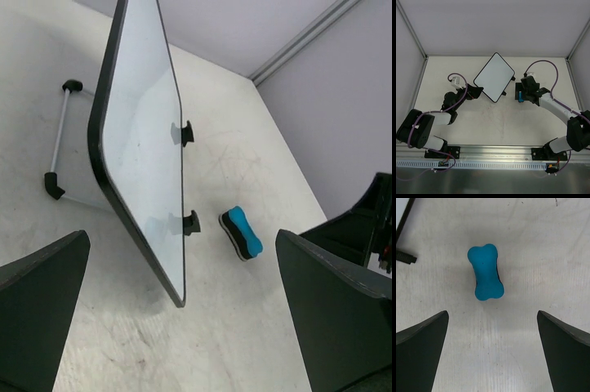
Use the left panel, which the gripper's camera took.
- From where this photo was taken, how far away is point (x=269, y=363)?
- It's roughly 36.3cm from the lens.
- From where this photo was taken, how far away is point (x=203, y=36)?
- It's roughly 65.4cm from the lens.
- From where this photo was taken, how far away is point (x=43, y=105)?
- It's roughly 32.1cm from the lens.
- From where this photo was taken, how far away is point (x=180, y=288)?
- It's roughly 26.6cm from the lens.
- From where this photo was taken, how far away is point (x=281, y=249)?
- It's roughly 14.1cm from the lens.
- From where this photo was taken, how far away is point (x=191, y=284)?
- It's roughly 34.0cm from the lens.
